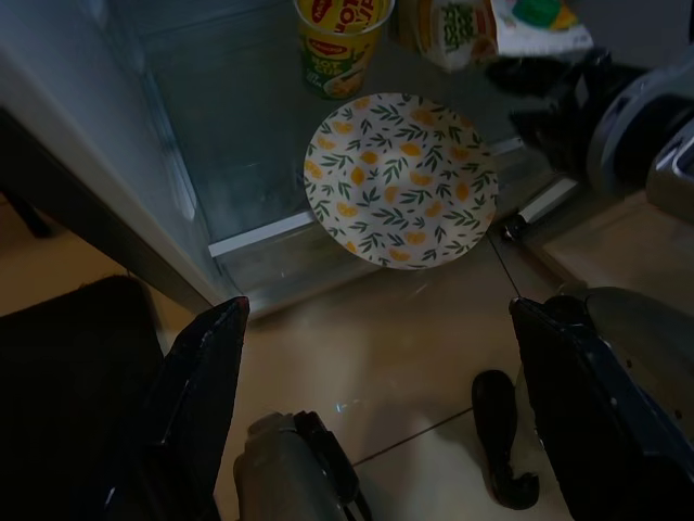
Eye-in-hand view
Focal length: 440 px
Q1. Which is the far one, point (621, 418) or the plate at (401, 179)? Reply in plain English.
A1. The plate at (401, 179) is more distant.

Q2. distance camera point (523, 257)
(in cm) No need to be exact. Reply in plain English.
A2. The camera is 62 cm from point (523, 257).

Q3. how far away is point (324, 496) from the camera in this shot
(in cm) No need to be exact. Reply in plain English.
A3. Its depth is about 24 cm.

